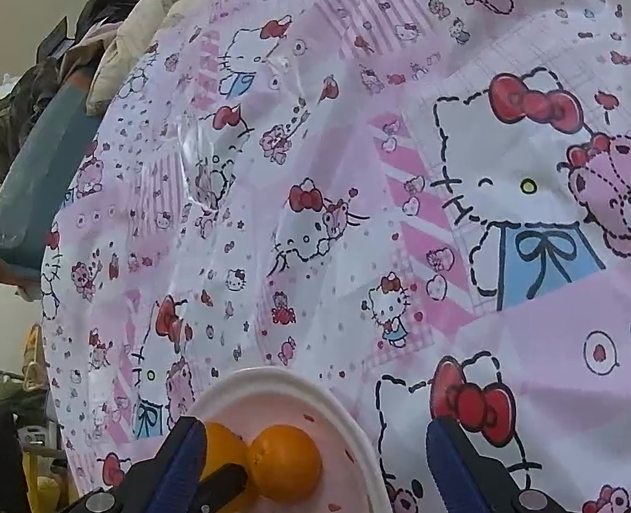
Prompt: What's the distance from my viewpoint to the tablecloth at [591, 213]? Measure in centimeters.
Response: 14.5

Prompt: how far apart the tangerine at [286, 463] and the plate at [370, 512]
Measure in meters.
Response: 0.052

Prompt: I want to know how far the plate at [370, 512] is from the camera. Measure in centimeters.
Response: 16.1

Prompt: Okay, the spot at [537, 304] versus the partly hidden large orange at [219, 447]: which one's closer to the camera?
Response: spot at [537, 304]

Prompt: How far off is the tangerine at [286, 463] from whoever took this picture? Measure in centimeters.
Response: 18.8

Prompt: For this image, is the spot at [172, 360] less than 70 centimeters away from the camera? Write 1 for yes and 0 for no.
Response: 1

